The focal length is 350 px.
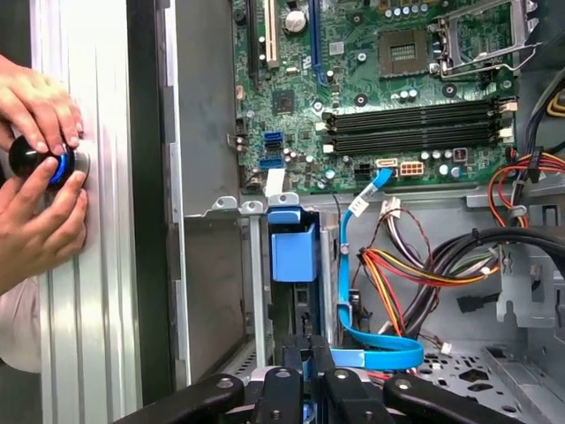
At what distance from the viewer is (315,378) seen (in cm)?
12.2

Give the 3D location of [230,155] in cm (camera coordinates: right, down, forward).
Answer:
(-5.0, -5.9, 33.5)

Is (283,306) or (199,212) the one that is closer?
(283,306)

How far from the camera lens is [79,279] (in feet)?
1.353

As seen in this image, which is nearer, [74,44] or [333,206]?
[333,206]

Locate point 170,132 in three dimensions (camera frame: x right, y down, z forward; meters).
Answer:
(-0.063, -0.047, 0.195)

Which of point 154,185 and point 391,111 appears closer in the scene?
point 154,185

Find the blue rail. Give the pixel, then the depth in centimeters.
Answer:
(292, 248), 18.9 centimeters

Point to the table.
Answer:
(88, 264)

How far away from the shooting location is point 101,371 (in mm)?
405

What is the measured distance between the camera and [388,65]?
312 mm

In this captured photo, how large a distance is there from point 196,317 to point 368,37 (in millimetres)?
283

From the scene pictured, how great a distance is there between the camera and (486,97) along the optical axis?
0.293m

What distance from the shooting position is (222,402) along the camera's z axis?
0.099 m

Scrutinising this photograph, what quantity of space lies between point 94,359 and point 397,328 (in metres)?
0.355

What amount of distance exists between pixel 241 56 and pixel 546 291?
327 millimetres

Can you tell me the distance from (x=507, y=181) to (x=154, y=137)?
27.9cm

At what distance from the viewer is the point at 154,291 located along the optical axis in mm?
191

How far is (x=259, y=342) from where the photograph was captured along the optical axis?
197 mm

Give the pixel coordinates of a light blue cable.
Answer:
(378, 354)
